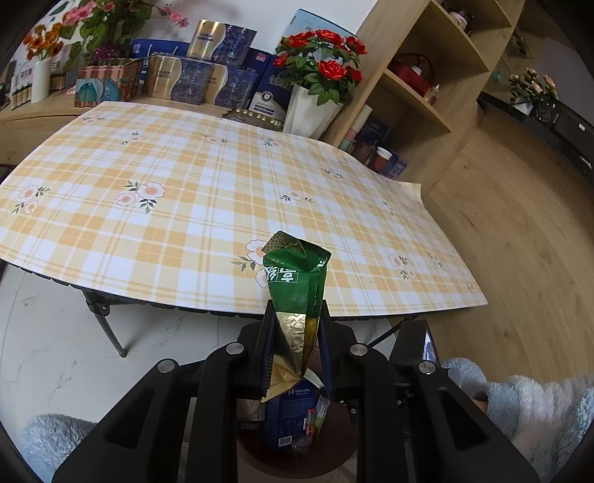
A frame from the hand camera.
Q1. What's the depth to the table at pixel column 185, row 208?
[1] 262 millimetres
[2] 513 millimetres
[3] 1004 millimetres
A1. 1

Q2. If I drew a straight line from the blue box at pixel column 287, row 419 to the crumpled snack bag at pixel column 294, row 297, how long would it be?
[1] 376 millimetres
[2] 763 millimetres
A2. 1

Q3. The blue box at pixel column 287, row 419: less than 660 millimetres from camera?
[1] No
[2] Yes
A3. 2

